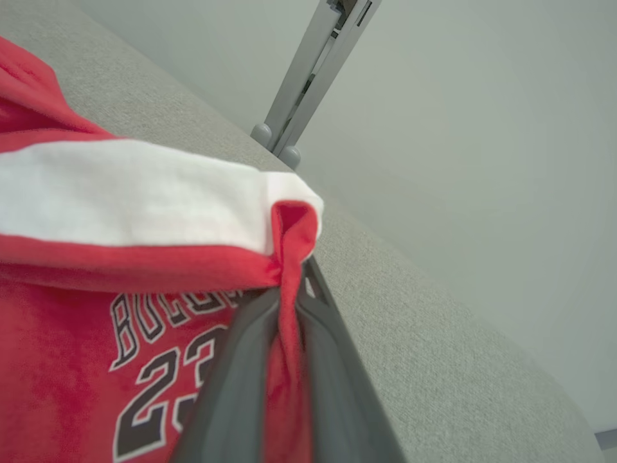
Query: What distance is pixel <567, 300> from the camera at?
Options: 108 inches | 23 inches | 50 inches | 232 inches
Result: 23 inches
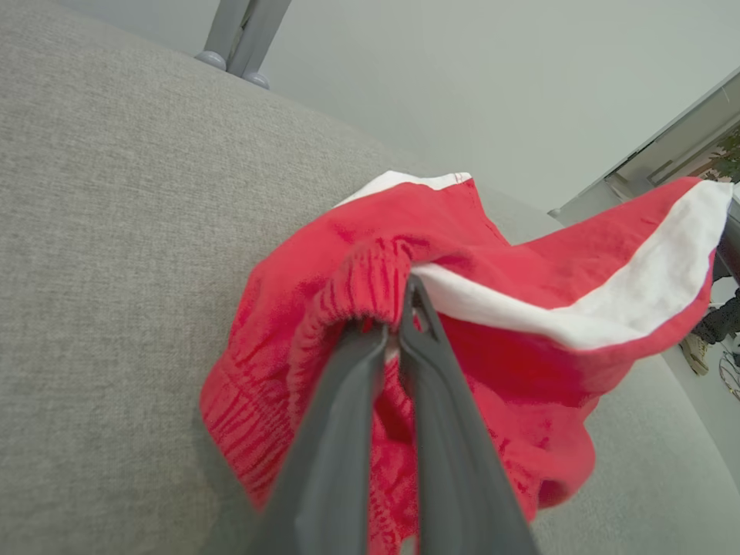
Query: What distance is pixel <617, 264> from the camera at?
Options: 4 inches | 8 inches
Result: 8 inches
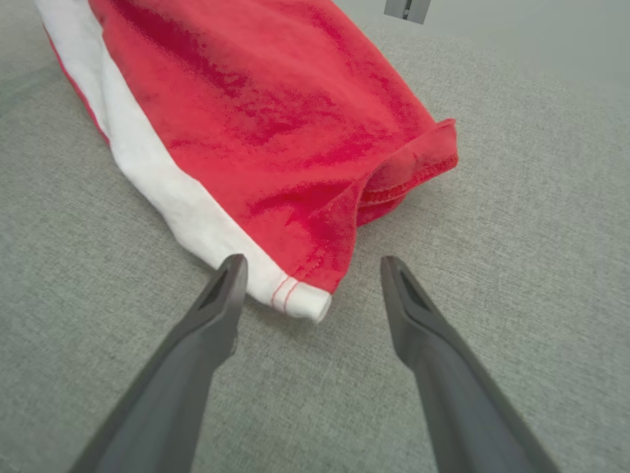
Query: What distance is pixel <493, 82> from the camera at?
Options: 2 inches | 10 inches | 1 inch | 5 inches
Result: 10 inches
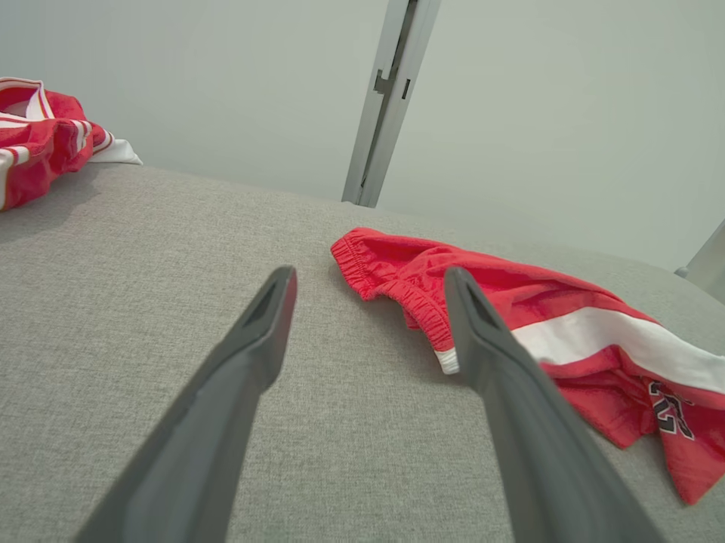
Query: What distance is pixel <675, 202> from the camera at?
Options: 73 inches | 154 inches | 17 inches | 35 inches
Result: 35 inches
